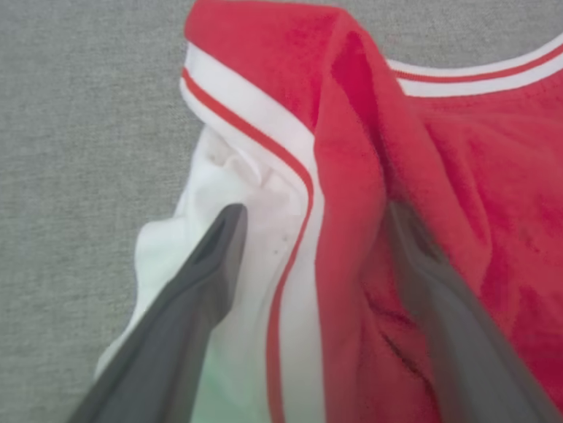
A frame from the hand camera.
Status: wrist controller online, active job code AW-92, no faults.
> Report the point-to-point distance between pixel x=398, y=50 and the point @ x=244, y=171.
93 millimeters
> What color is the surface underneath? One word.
Gray
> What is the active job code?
The active job code is AW-92.
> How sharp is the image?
Soft and slightly blurry
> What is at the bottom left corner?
It is a dark gripper finger.
